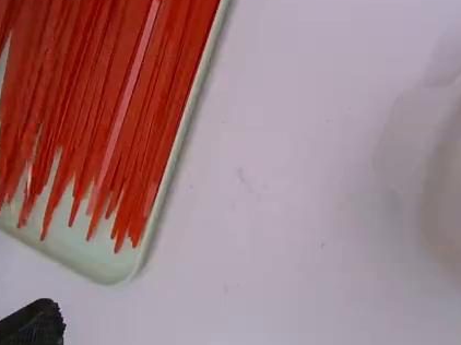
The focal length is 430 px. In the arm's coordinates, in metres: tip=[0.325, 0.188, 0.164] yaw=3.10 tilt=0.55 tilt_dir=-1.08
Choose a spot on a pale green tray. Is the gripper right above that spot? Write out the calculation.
Pale green tray: at (92, 259)
Where the gripper would land: (358, 219)
Error right in the image: about -0.211 m
Error up in the image: about -0.038 m
Image right, in the arm's axes = (cos(yaw), sin(yaw)) = (cos(3.10), sin(3.10)) = (-0.999, 0.042)
Image up, in the arm's axes = (-sin(yaw), cos(yaw)) = (-0.042, -0.999)
Move = error right * image right + error up * image up = -0.211 * (-0.999, 0.042) + (-0.038) * (-0.042, -0.999) = (0.212, 0.029) m
New position = tip + move = (0.325, 0.188) + (0.212, 0.029) = (0.537, 0.217) m
Distance to move = sqrt(0.212^2 + 0.029^2) = 0.214 m
Lined up (within 0.02 m)? 0.214 >= 0.02, so no
